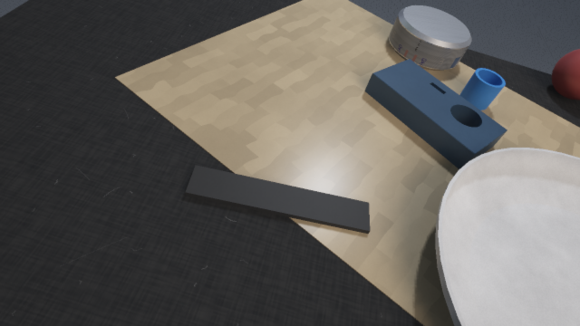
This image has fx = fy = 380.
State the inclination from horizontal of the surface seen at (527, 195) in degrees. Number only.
21
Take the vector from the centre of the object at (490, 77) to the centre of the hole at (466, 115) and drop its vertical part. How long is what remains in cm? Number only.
6.9
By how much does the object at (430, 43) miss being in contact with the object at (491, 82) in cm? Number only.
3.2
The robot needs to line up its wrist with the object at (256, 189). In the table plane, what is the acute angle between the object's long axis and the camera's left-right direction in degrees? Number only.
6
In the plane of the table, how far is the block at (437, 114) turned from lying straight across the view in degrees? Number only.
50
